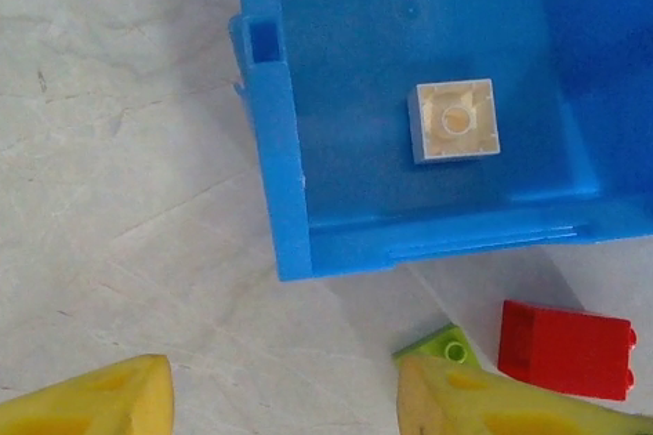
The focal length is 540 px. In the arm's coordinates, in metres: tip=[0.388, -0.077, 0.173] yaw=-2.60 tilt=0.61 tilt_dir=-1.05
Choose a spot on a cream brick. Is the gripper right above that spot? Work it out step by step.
Cream brick: pixel (454, 120)
Going straight down, the gripper lands at: (278, 311)
Offset right in the image ≈ 0.073 m
Offset up in the image ≈ 0.079 m
Image right, in the arm's axes = (cos(yaw), sin(yaw)) = (cos(-2.60), sin(-2.60)) = (-0.857, -0.516)
Image up, in the arm's axes = (-sin(yaw), cos(yaw)) = (0.516, -0.857)
Move = offset right × image right + offset up × image up = 0.073 × (-0.857, -0.516) + 0.079 × (0.516, -0.857) = (-0.022, -0.105) m
Target = tip + move = (0.388, -0.077) + (-0.022, -0.105) = (0.366, -0.182) m
Length of the move = √((-0.022)² + (-0.105)²) = 0.107 m
Lined up (within 0.02 m)? 0.107 ≥ 0.02, so no
